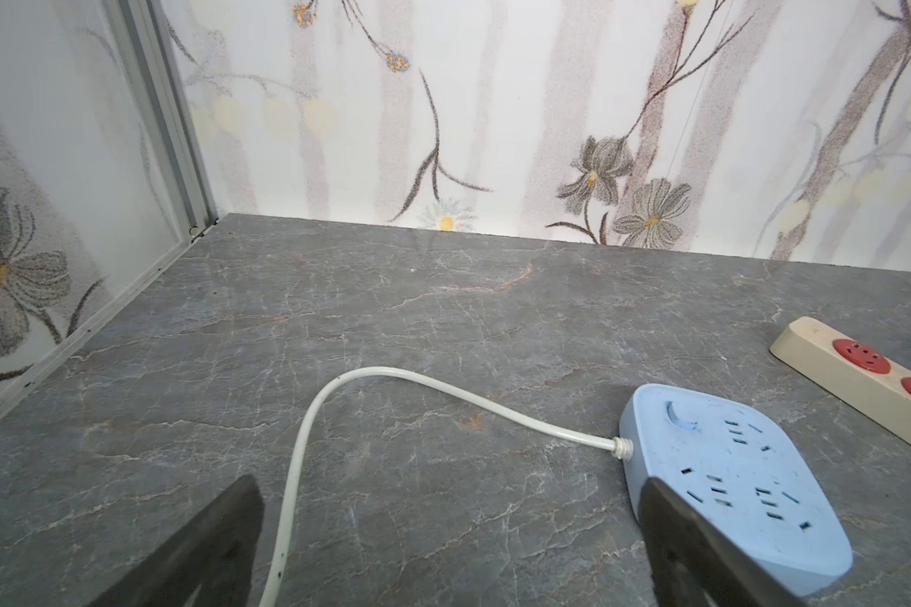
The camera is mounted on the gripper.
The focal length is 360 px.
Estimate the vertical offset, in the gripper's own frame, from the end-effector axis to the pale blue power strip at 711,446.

Down by 7.8 cm

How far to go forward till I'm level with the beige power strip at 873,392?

14.9 cm

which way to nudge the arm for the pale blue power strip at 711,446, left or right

Right

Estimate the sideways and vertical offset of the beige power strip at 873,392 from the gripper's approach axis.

Right by 31.6 cm, down by 9.9 cm

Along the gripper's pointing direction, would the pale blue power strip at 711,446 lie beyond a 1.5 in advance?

Yes

